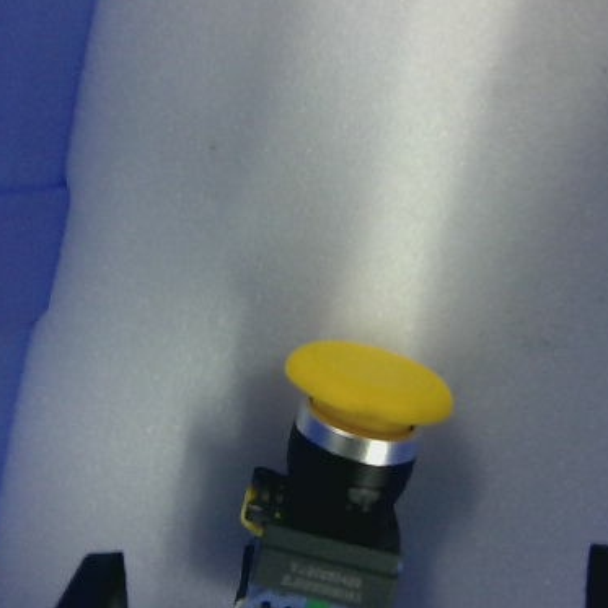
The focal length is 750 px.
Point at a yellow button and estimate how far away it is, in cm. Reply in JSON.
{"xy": [367, 392], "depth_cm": 17.5}
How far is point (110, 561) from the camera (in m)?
0.139
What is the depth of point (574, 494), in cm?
19.8
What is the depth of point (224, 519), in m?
0.205
